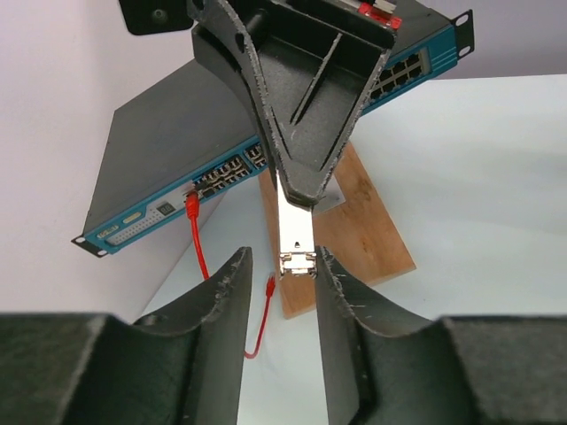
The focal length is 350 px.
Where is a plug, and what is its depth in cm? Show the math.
Pixel: (297, 232)
Edge pixels: (278, 225), (312, 223)
Span in the image = √((312 − 278)² + (225 − 223)²) = 34 px
Real span ≈ 1.4 cm
Distance from the camera = focal length × real span / span in the image = 350 × 1.4 / 34 = 14.4 cm
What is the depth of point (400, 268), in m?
0.52
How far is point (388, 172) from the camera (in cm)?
64.9
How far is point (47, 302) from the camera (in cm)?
56.6
